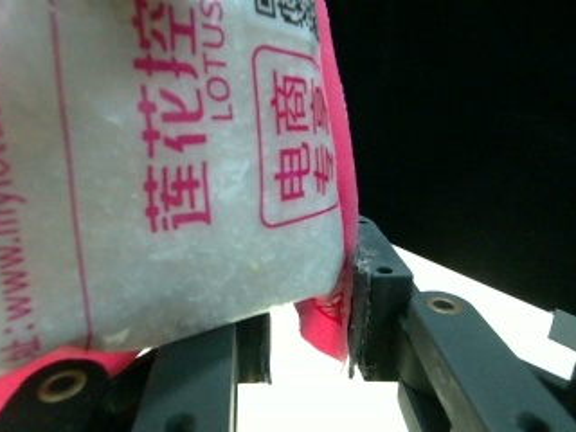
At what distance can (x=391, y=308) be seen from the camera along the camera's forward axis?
8.0 centimetres

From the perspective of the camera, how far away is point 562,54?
30.5cm

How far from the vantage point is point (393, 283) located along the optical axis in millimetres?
79

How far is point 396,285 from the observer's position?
3.12 inches

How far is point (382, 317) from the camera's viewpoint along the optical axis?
80 millimetres
